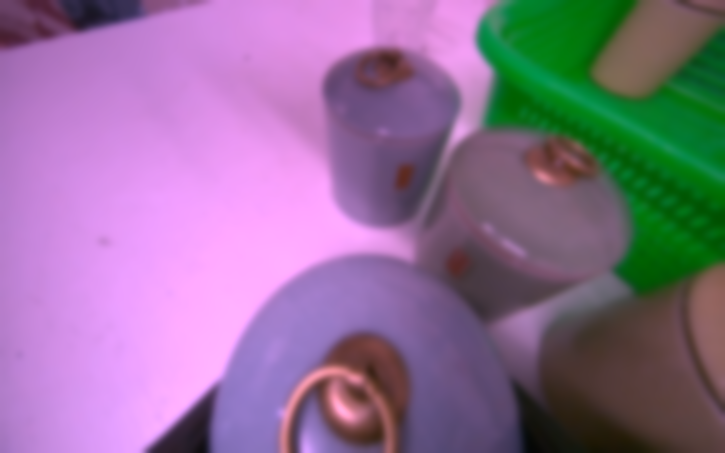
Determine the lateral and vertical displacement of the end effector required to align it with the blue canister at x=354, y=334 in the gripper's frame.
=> 0.3 centimeters to the left / 3.6 centimeters up
